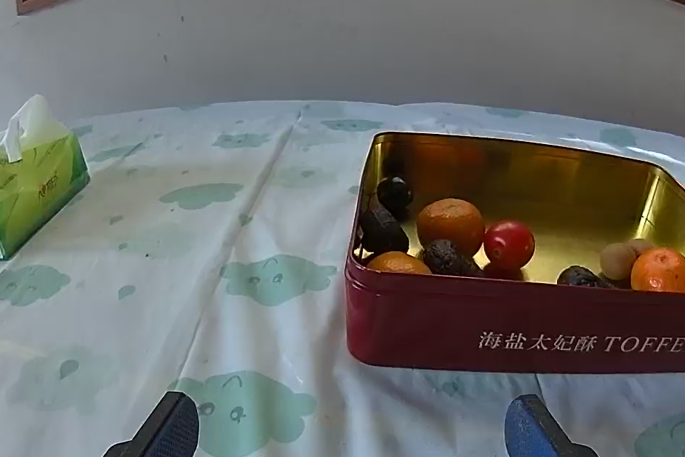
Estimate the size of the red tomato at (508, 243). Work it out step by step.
Real span ~ 2.9 cm
Endpoints: (501, 221), (517, 268)
Apparent span = sqrt((517 - 501)**2 + (268 - 221)**2) = 50 px
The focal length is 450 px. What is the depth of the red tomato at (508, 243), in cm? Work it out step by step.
Depth = focal length * real span / apparent span = 450 * 2.9 / 50 = 26.1 cm
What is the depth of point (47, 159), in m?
0.311
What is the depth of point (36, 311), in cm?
22.9
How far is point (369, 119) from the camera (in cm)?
48.7
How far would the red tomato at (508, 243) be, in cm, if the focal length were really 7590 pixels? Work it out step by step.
Depth = focal length * real span / apparent span = 7590 * 2.9 / 50 = 440.2 cm
